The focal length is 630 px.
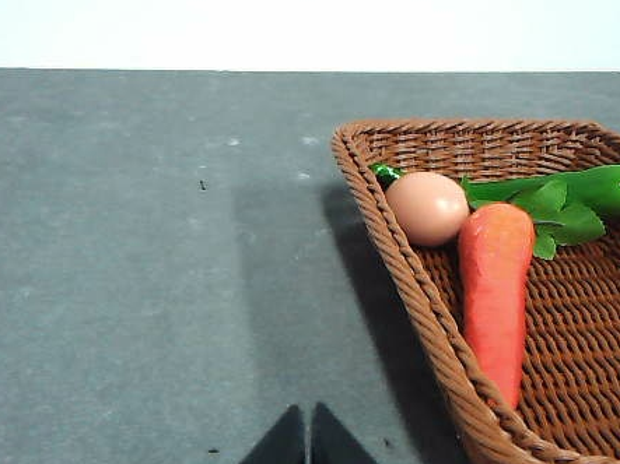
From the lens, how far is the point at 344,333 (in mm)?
327

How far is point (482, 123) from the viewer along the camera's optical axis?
430mm

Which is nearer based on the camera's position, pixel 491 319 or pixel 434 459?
pixel 434 459

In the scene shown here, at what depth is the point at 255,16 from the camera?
687 mm

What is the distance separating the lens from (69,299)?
33.8 cm

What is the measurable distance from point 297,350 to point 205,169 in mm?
217

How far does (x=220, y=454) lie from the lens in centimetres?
25.4

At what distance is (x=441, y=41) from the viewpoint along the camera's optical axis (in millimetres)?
740

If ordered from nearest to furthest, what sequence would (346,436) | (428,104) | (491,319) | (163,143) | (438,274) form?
(346,436) < (491,319) < (438,274) < (163,143) < (428,104)

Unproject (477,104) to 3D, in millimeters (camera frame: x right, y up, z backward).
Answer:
(173, 131, -664)

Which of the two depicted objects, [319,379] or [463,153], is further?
[463,153]

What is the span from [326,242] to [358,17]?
0.388 m

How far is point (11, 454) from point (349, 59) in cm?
58.2

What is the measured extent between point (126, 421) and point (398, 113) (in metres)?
0.438

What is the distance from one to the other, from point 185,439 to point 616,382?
0.196 meters

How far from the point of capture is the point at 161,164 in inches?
19.41

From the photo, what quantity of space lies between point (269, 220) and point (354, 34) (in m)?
0.365

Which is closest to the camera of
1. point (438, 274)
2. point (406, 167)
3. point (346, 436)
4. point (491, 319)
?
point (346, 436)

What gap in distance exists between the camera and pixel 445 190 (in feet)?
1.193

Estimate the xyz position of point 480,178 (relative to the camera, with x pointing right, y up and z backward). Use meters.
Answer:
(0.118, 0.037, -0.443)

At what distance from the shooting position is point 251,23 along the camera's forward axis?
27.17 inches

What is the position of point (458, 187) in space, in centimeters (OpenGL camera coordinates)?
(8.6, 2.5, -36.9)
